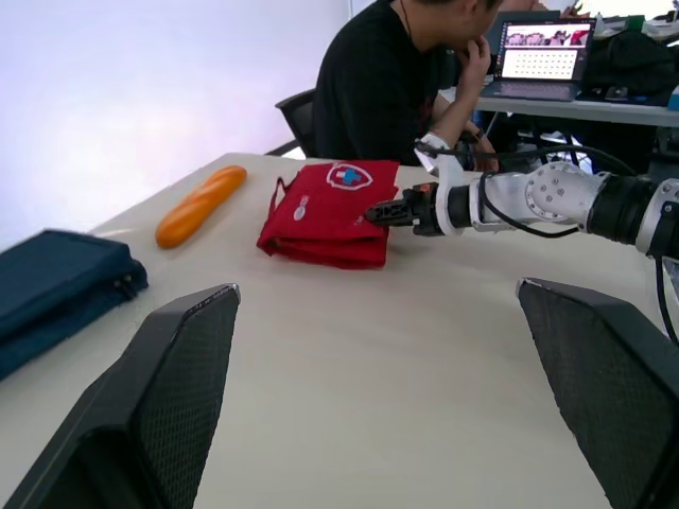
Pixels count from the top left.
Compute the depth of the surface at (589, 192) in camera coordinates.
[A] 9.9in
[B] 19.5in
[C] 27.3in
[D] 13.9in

[D] 13.9in

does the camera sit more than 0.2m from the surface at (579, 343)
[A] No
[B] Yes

[A] No

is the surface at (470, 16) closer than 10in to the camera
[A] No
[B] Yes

[A] No

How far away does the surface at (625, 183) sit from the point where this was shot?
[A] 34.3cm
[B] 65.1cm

[A] 34.3cm

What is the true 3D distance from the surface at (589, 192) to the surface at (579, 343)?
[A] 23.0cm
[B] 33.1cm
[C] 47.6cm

[B] 33.1cm

